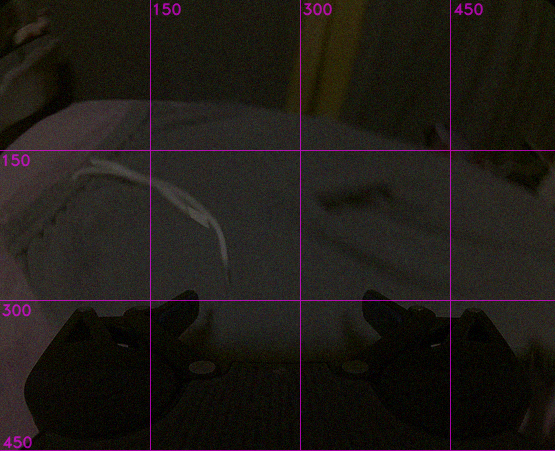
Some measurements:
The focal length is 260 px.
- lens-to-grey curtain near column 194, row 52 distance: 0.889 metres
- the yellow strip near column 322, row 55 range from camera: 0.891 metres
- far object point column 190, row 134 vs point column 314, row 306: point column 190, row 134
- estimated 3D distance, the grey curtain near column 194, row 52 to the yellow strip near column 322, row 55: 0.554 metres
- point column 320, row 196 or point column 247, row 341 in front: point column 247, row 341
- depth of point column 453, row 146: 1.010 metres
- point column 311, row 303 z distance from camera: 0.201 metres
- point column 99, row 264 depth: 0.187 metres
